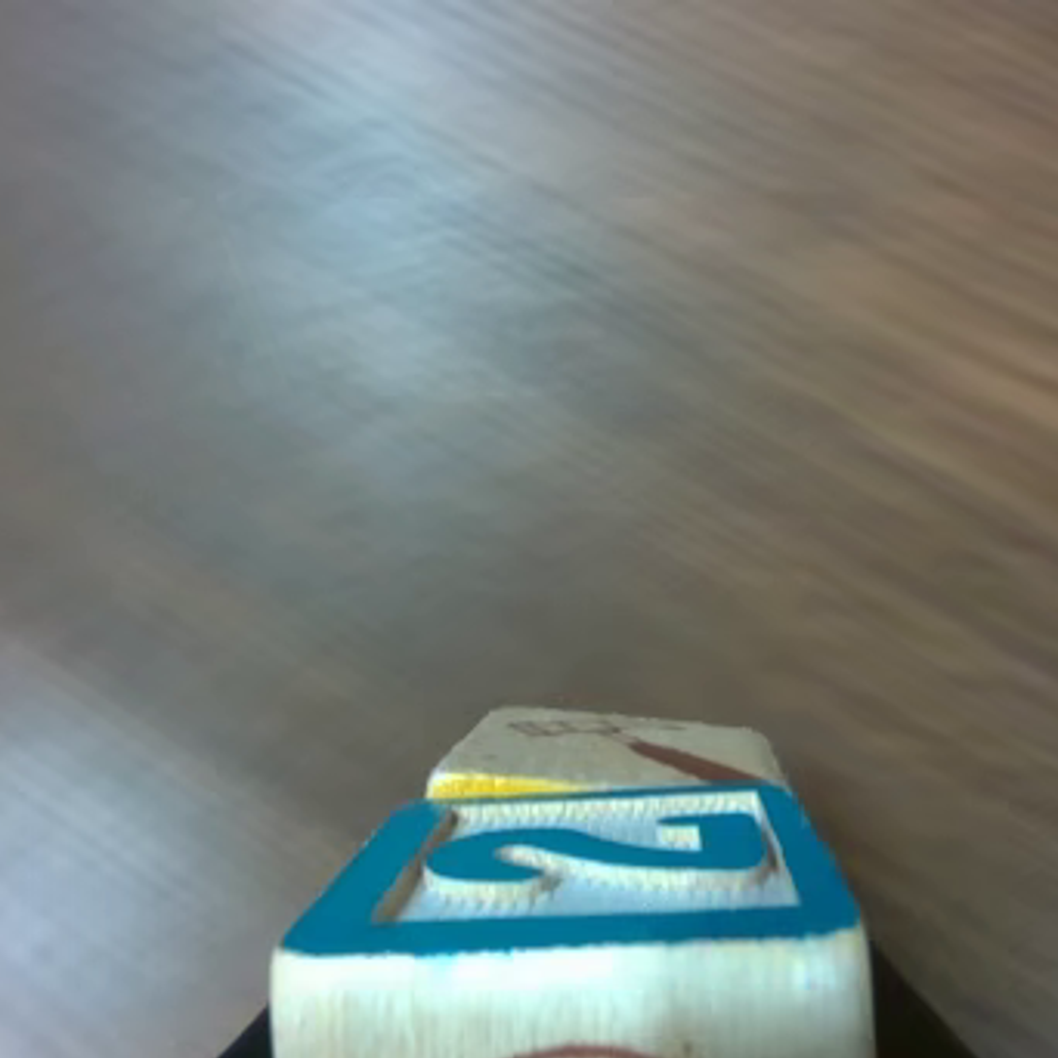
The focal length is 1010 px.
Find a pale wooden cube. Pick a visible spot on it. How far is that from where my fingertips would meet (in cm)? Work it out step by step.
Where the fingertips would meet: pixel (600, 922), depth ≈ 9.5 cm
Pale wooden cube: pixel (583, 954), depth ≈ 6.3 cm
Forward = object depth - fingertip depth = 6.3 - 9.5 = -3.2 cm
Right of the fingertips ≈ -0.1 cm
Down from the fingertips ≈ -1.0 cm
Distance = √(forward² + right² + down²) = √((-3.2)² + (-0.1)² + (-1.0)²) = 3.4 cm
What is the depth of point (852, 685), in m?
0.124
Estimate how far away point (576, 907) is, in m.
0.069
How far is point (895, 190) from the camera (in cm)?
12.7
